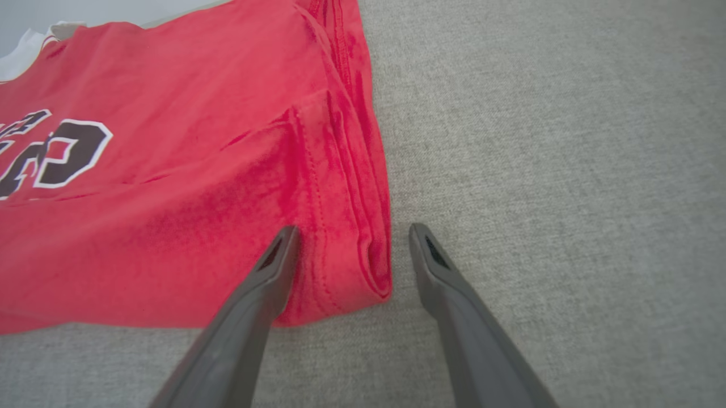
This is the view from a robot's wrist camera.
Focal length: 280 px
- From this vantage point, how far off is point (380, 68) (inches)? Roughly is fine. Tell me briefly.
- About 6 in from the camera.
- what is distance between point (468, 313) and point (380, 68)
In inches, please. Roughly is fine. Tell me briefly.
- approx 5 in
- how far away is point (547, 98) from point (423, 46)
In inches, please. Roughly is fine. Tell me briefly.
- Just about 3 in.
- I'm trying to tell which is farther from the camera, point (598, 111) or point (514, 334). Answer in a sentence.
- Point (598, 111) is further.
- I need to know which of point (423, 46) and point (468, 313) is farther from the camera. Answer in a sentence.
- Point (423, 46), it's more distant.
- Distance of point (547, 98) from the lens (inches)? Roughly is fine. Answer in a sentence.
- I'd estimate 5 in.
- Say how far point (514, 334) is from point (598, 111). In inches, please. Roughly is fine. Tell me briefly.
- Close to 4 in.
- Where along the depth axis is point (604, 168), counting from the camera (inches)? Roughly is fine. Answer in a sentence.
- The depth is 4 in.
